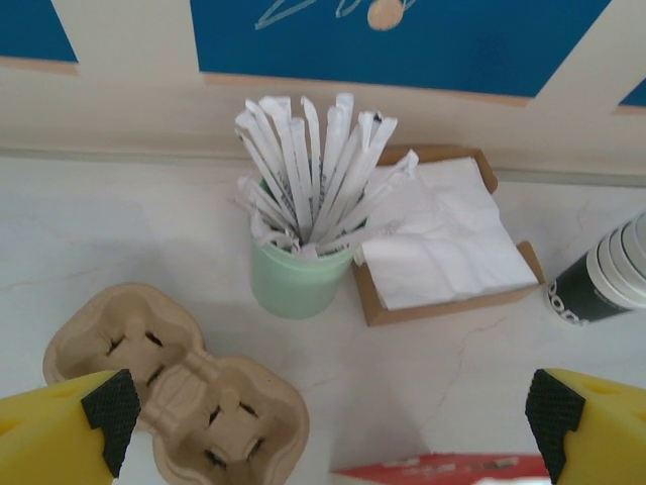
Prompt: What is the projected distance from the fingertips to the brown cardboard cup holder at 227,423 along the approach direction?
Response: 171 millimeters.

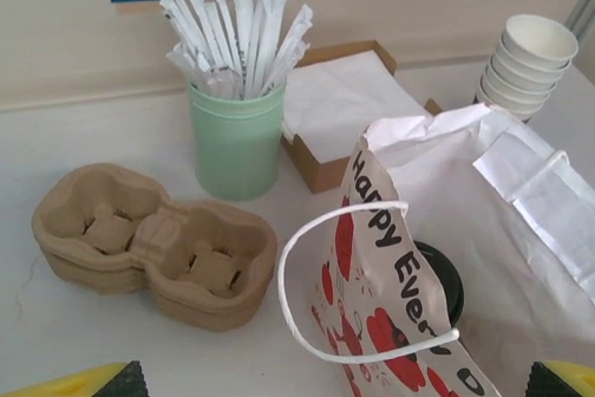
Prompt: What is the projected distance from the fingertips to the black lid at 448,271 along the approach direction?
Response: 266 millimeters.

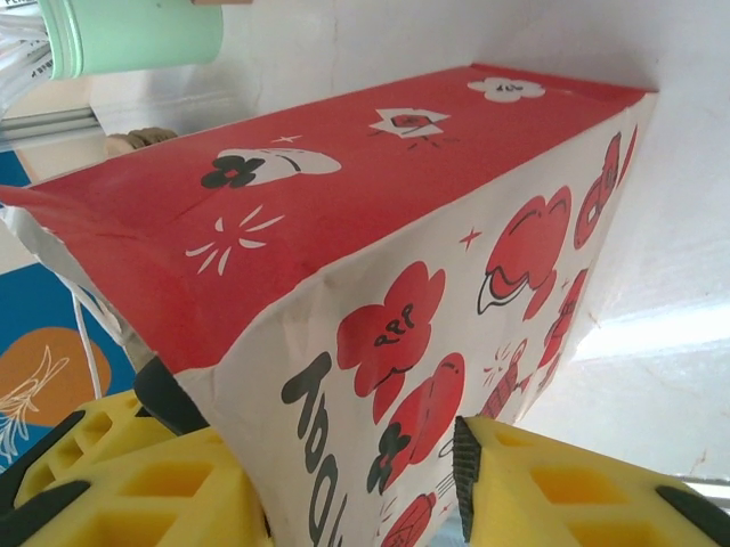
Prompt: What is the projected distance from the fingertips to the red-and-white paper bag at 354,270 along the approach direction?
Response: 13 millimeters.

